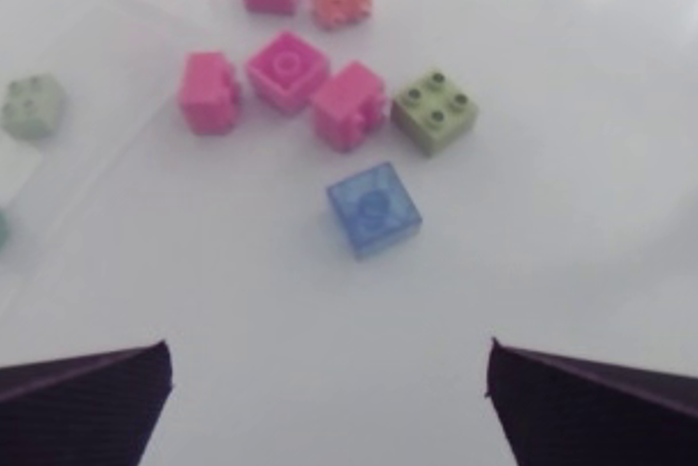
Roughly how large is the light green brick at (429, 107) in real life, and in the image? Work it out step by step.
Actual size ≈ 3.3 cm
Edge pixels: (410, 87), (458, 136)
Size in the image = √((458 - 410)² + (136 - 87)²) = 69 px
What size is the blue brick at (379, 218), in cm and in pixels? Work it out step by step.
Actual size ≈ 3.5 cm
Edge pixels: (358, 173), (391, 244)
Size in the image = √((391 - 358)² + (244 - 173)²) = 78 px
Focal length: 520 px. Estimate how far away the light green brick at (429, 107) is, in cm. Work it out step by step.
Distance from the camera = focal length · actual size / size in the image = 520 · 3.3 / 69 = 24.9 cm
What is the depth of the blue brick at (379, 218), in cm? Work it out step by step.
Distance from the camera = focal length · actual size / size in the image = 520 · 3.5 / 78 = 23.3 cm
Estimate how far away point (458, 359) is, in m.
0.220
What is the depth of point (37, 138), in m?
0.273
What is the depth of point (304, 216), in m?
0.247
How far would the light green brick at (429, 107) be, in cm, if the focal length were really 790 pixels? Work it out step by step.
Distance from the camera = focal length · actual size / size in the image = 790 · 3.3 / 69 = 37.8 cm
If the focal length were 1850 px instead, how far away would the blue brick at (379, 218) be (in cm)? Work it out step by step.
Distance from the camera = focal length · actual size / size in the image = 1850 · 3.5 / 78 = 83.0 cm
